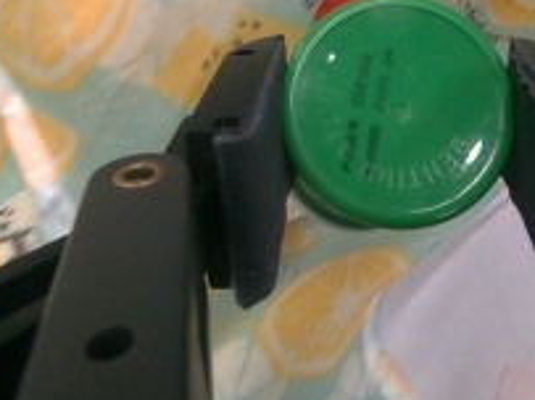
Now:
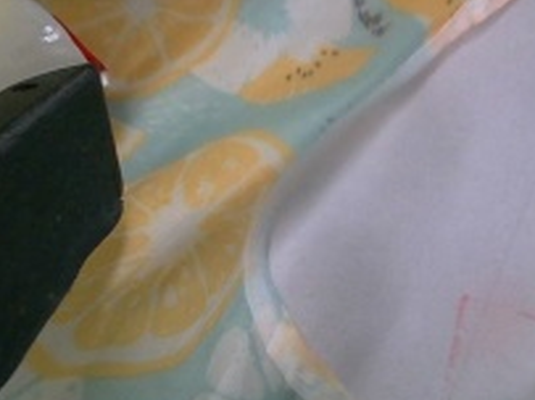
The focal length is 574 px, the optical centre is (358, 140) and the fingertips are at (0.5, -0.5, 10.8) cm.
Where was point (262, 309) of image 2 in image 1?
[369, 344]
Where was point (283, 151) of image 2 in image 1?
[408, 262]
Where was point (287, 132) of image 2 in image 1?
[411, 250]
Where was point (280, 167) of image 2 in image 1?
[405, 270]
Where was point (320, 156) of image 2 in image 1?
[427, 264]
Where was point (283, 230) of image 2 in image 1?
[392, 302]
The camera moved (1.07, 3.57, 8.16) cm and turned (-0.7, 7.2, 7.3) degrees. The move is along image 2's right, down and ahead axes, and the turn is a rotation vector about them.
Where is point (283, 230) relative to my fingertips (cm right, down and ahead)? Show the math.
Match in image 1: (392, 302)
Lens distortion: small
Corrected for the turn = (392, 302) rotated by (0.7, -7.2, -7.3) degrees = (340, 293)
Shift in y = 293 - 230 = 63 px
Pixels from centre = 293 - 140 = 153 px
Depth = (focal length · move down - pixels from centre · move ahead) / shift = (574 · 3.57 - 153 · 8.16) / 63 = (2049.18 - 1248.48) / 63 = 800.7 / 63 = 12.7 cm
Right of the camera = (x - centre x) · depth / focal length = (283 - 358) · 12.7 / 574 = -1.7 cm
Down from the camera = (y - centre y) · depth / focal length = (230 - 140) · 12.7 / 574 = 2.0 cm
Offset = (right, down, depth) - fingertips = (-1.7, 2.0, 12.7) - (0.5, -0.5, 10.8) = (-2.2, 2.5, 1.9) cm
Between the fingers? no
